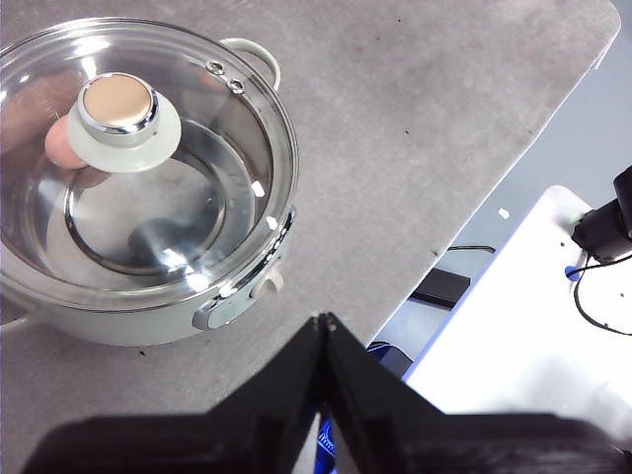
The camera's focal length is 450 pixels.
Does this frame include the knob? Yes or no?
Yes.
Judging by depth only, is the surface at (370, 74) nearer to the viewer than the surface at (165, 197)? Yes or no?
No.
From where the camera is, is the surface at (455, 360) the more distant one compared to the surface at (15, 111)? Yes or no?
Yes.
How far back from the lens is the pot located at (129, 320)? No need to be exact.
0.30 m.
